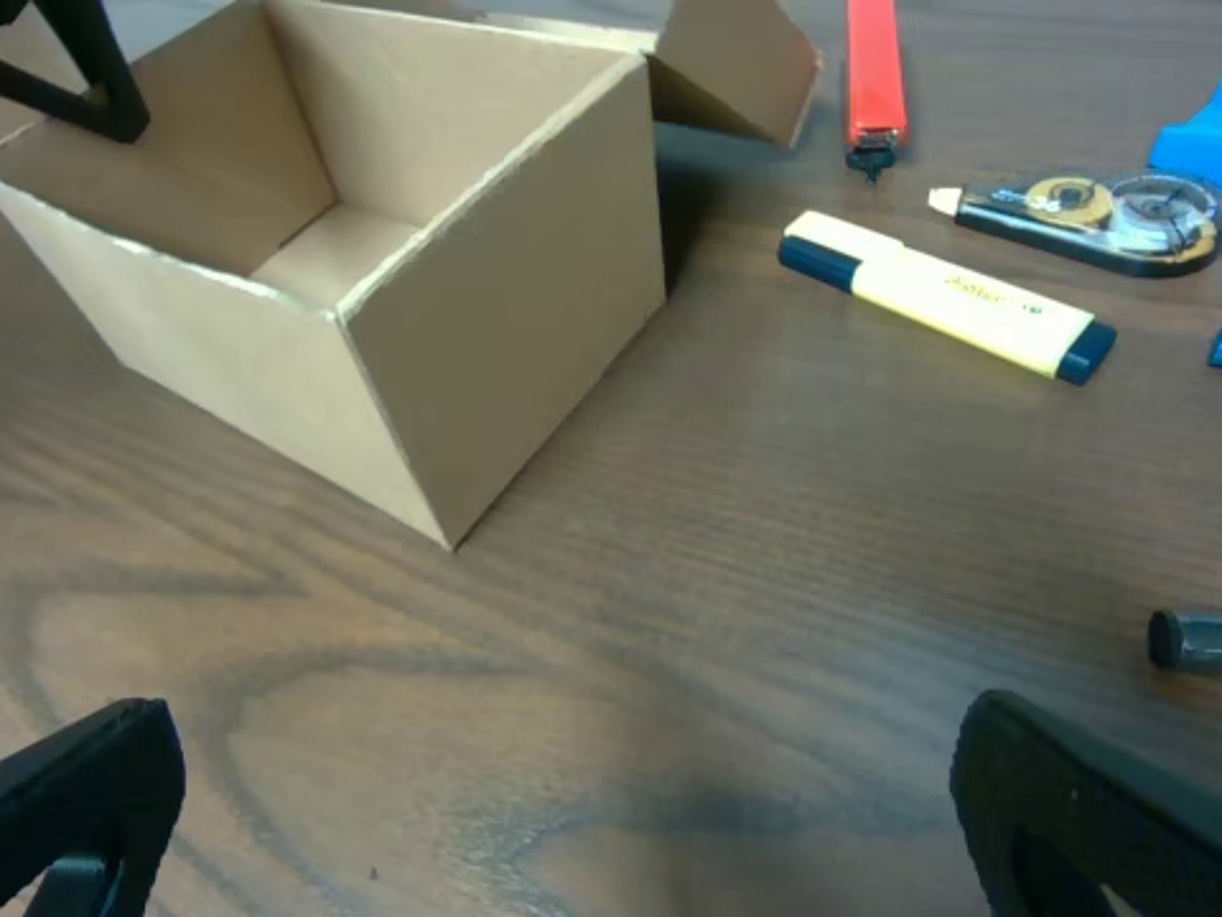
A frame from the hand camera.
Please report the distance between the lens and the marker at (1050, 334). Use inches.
10.3 inches
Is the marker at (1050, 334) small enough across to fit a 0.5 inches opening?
no
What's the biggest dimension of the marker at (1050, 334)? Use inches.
4.6 inches
